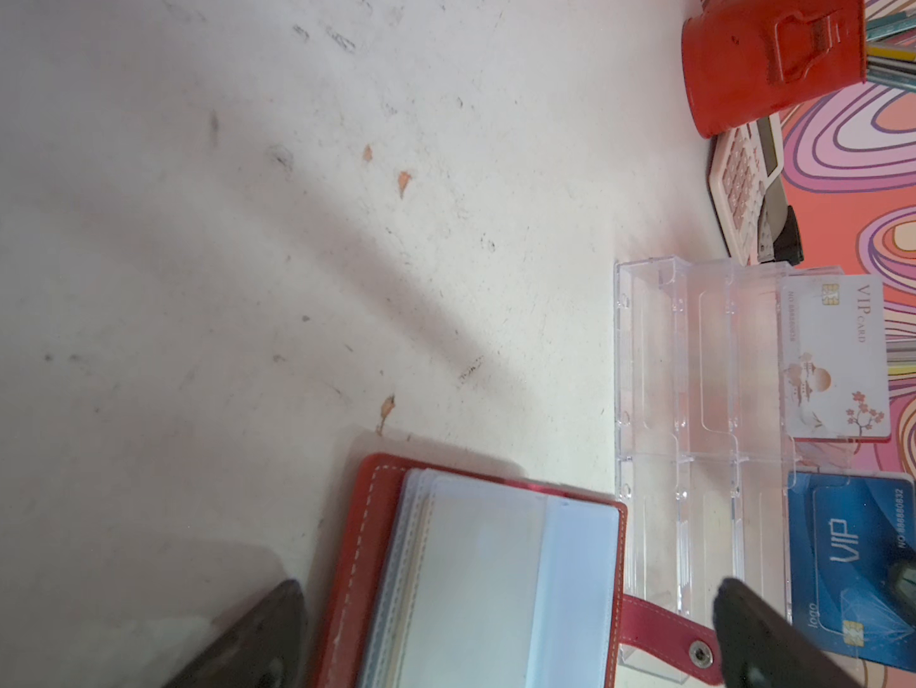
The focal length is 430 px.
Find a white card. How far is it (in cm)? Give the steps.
Pixel: (833, 358)
Opposite edges: (781, 358), (886, 353)
Apparent size = √((886 − 781)² + (358 − 353)²) = 105 px
Real size ≈ 6.3 cm
Depth = focal length × real size / apparent size = 430 × 6.3 / 105 = 25.8 cm
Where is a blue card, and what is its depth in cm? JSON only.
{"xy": [852, 563], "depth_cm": 24.4}
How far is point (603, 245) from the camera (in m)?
0.225
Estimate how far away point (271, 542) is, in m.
0.094
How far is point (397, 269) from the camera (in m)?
0.123
